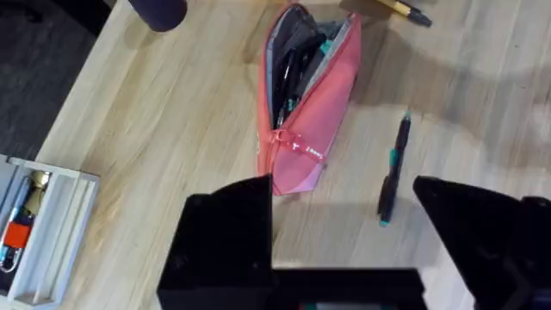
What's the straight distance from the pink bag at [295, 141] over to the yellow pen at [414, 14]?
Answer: ~25.7 cm
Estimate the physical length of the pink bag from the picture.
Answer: It comes to about 22.2 cm.
